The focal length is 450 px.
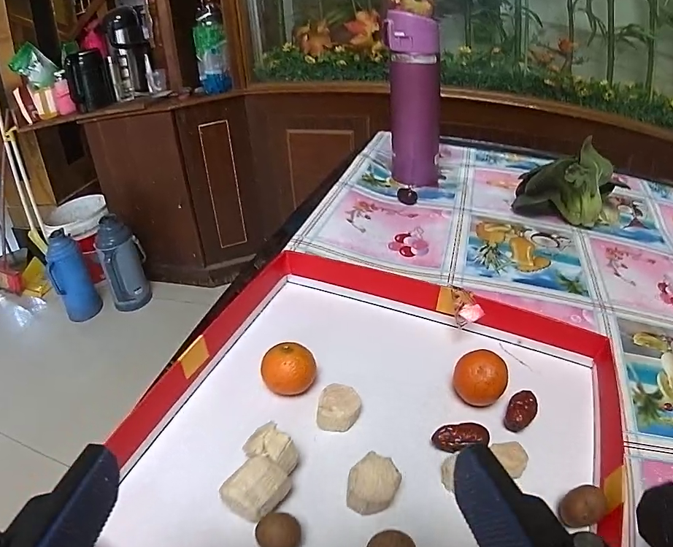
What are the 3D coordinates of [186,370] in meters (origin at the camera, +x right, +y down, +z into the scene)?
(-0.089, 0.057, 0.253)

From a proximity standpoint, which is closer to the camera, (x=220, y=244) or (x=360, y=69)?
(x=360, y=69)

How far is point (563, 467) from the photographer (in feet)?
0.722

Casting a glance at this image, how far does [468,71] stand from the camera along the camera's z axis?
126.7 centimetres

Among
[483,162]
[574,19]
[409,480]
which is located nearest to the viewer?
[409,480]

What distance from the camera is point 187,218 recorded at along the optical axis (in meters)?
1.526

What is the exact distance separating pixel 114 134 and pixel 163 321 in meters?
0.708

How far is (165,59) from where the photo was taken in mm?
1381

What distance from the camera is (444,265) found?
0.408 meters

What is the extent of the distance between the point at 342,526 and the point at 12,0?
6.965 ft

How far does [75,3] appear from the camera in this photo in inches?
61.65

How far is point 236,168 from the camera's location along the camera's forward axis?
4.985 ft

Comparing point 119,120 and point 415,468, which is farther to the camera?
point 119,120

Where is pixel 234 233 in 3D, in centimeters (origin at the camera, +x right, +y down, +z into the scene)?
(-37.4, -15.3, 163.5)

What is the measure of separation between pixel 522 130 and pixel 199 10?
3.542 feet

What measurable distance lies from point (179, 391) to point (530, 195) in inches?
16.60

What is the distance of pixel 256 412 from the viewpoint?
251 millimetres

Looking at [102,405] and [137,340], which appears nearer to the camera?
[102,405]

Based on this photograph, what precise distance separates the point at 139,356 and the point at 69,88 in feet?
3.320

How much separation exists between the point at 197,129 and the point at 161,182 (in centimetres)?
23.8

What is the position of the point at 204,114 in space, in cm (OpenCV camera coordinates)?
(-41.7, -53.3, 137.0)

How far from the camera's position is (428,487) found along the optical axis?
0.693ft

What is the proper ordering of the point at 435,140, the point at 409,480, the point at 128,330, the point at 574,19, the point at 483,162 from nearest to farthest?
the point at 409,480, the point at 435,140, the point at 483,162, the point at 574,19, the point at 128,330
